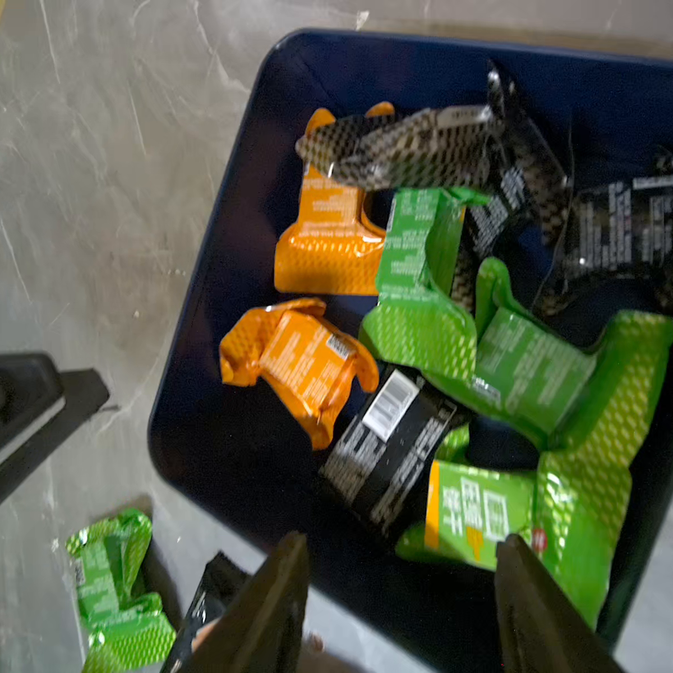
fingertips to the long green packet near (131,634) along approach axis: 6 cm
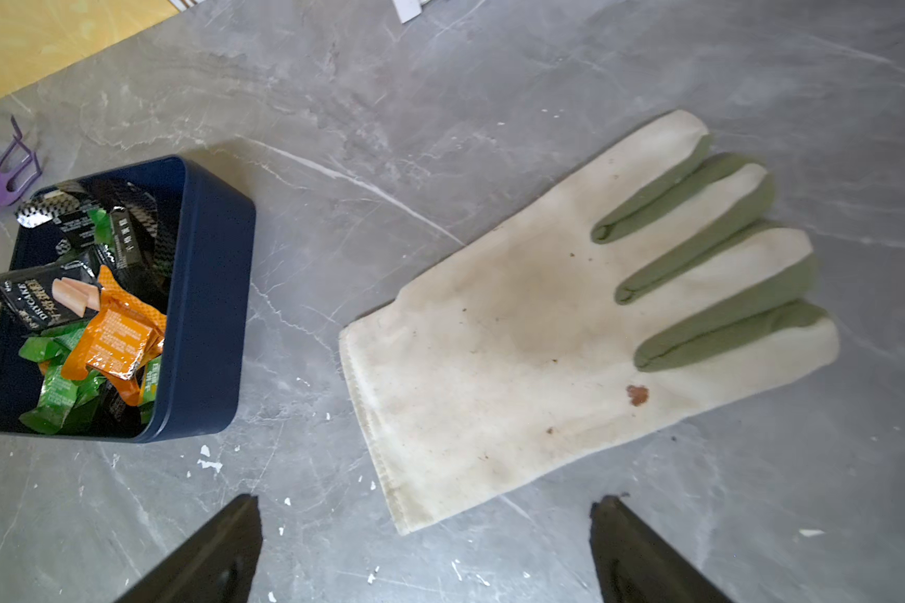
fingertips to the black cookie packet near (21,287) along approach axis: 18 cm
